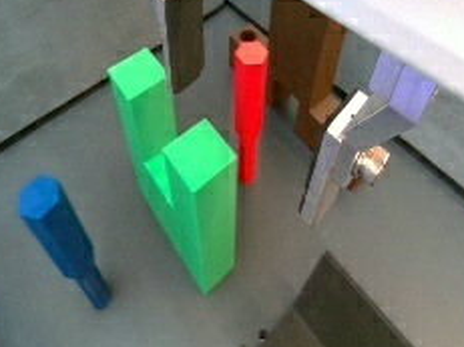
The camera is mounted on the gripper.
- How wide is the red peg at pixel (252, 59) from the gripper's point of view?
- 2.1 cm
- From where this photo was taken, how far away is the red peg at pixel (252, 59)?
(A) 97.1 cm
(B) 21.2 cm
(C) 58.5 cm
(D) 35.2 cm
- (B) 21.2 cm
